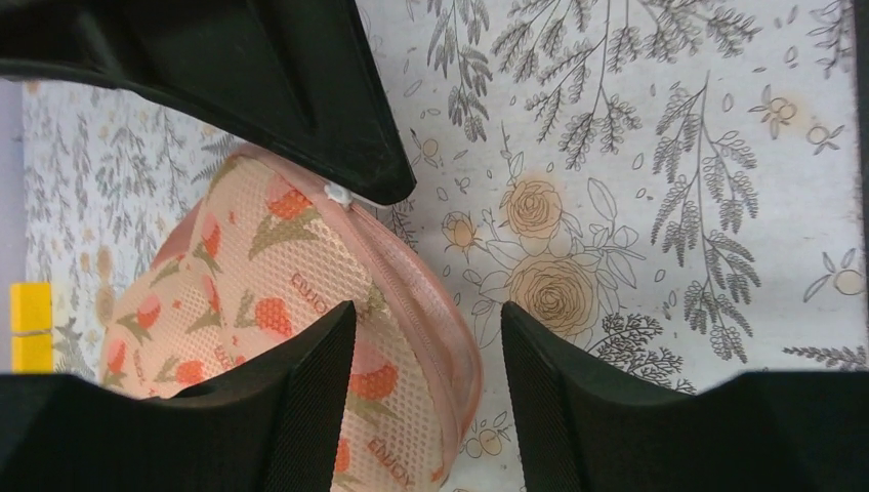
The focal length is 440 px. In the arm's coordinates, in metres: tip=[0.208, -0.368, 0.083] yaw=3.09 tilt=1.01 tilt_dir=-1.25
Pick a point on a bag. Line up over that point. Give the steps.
Bag: at (276, 251)
Spot straight below the gripper: (430, 306)
Gap right in the picture ≈ -0.055 m
Gap up in the picture ≈ 0.018 m
Picture right, in the arm's axes = (cos(yaw), sin(yaw)) = (cos(3.09), sin(3.09)) = (-0.999, 0.052)
Picture up, in the arm's axes = (-sin(yaw), cos(yaw)) = (-0.052, -0.999)
Move = gap right × picture right + gap up × picture up = -0.055 × (-0.999, 0.052) + 0.018 × (-0.052, -0.999) = (0.054, -0.021) m
Goal = tip + move = (0.208, -0.368) + (0.054, -0.021) = (0.262, -0.389) m
Distance to move = √(0.054² + (-0.021)²) = 0.058 m
Already lined up (within 0.02 m)? 0.058 ≥ 0.02, so no
